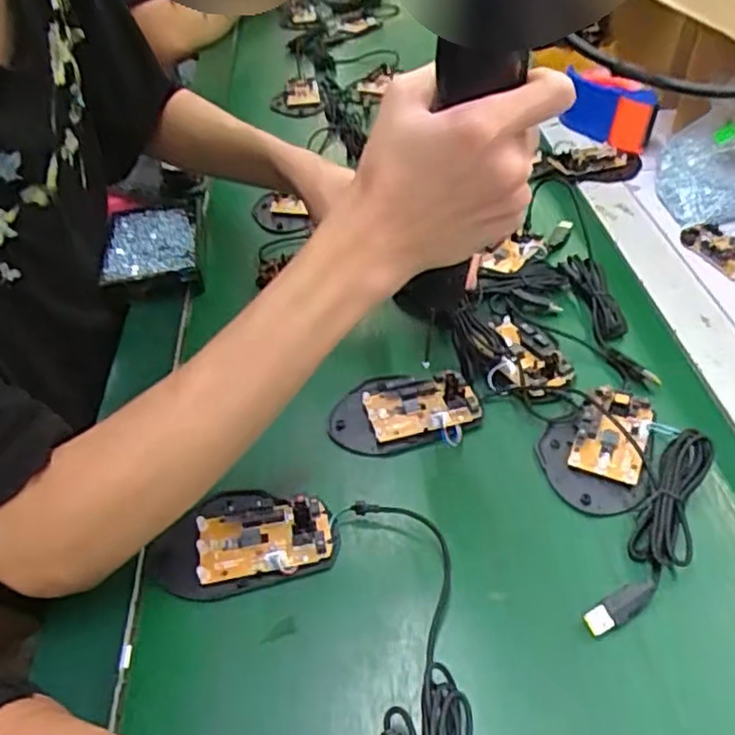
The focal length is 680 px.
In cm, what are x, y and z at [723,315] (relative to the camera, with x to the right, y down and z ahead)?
(30.3, -4.4, 58.2)

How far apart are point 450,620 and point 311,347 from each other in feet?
0.57

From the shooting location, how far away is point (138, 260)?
2.228ft

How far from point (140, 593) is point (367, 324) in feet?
0.99

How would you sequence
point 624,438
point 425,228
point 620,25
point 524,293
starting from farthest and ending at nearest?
point 620,25
point 524,293
point 624,438
point 425,228

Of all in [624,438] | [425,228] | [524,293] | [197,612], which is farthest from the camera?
[524,293]

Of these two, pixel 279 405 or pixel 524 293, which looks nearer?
pixel 279 405

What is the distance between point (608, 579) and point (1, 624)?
1.779 ft

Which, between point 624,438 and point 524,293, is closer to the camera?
point 624,438

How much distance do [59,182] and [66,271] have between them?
0.07 metres

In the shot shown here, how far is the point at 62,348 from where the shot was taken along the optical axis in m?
0.55

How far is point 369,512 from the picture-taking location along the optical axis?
437 mm

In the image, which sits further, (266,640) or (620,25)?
(620,25)

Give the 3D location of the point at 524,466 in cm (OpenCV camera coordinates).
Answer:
(10.8, 6.8, 47.0)

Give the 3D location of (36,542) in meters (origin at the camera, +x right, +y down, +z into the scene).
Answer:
(-0.175, 0.093, 0.361)

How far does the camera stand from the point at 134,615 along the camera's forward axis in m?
0.40

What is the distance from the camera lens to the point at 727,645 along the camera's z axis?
0.38 m

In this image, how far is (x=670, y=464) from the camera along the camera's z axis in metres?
0.44

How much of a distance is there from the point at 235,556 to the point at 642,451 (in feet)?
0.91

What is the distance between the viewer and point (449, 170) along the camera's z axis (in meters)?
0.34

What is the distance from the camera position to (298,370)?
0.37 metres

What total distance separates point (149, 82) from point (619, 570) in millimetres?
601

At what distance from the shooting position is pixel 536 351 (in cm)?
54.3
